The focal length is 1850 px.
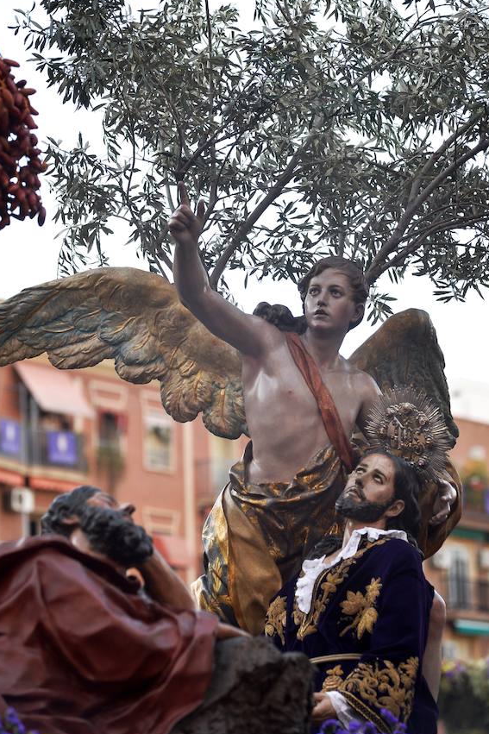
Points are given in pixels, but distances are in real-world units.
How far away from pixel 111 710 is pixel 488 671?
16.1 meters

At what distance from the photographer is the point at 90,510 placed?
17.1ft

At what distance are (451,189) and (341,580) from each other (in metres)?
2.78

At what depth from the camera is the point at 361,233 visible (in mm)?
8739

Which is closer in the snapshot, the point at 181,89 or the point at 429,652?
the point at 429,652

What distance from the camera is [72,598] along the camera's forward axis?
16.2 feet

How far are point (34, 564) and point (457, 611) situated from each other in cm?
2673

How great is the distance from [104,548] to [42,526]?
30cm

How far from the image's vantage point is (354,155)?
8504 mm

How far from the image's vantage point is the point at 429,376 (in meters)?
8.09

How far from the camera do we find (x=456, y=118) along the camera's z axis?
8.62m

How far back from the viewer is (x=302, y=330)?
296 inches

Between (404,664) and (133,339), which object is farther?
(133,339)

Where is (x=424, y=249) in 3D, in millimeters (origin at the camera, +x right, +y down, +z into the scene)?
(863, -561, 8871)

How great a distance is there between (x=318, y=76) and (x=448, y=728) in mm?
13200

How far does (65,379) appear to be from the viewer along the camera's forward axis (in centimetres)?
2618

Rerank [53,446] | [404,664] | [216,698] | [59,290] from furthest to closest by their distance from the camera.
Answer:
[53,446]
[59,290]
[404,664]
[216,698]

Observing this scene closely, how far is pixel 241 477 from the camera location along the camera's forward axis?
7380 millimetres

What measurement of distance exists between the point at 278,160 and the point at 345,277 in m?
1.28

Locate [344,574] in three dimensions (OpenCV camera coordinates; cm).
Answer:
(35, 72, 646)

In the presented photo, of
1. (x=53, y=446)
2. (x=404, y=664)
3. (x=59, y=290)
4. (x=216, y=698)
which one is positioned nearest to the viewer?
(x=216, y=698)

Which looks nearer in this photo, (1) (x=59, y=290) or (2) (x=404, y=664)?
(2) (x=404, y=664)

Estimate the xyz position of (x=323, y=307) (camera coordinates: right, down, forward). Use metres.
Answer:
(0.32, -0.24, 7.39)
